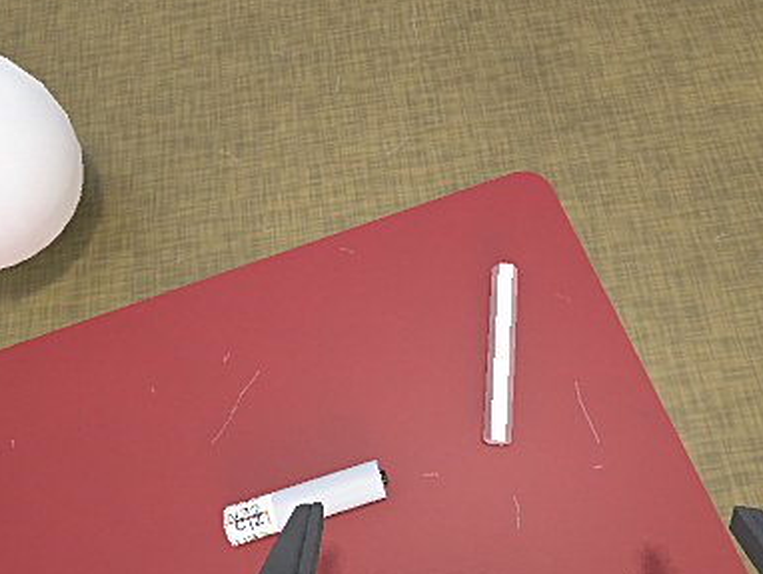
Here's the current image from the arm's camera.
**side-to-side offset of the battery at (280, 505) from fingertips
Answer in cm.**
5.6cm to the left, more or less.

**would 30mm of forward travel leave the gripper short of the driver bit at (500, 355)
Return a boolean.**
True

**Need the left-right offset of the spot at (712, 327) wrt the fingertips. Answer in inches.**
Maybe 2.7in to the right.

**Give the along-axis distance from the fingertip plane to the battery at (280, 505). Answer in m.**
Close to 0.046m.

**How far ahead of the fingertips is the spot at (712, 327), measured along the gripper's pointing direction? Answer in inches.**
Around 3.3in forward.

